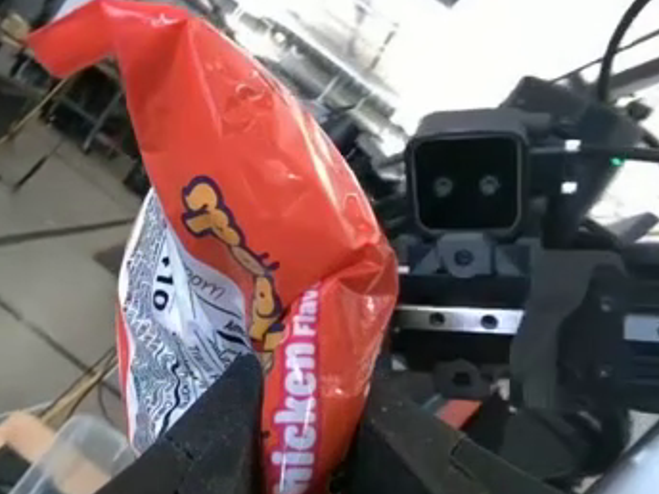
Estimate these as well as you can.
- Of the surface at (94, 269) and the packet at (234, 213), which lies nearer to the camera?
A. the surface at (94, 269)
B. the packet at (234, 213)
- B
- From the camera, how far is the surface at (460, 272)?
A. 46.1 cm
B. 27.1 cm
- B
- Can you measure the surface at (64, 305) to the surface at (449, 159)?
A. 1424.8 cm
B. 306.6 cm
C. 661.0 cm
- B
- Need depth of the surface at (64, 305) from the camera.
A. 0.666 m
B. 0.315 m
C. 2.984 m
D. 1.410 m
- C
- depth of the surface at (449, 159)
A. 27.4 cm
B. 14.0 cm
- A
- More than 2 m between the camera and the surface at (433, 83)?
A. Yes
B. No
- A
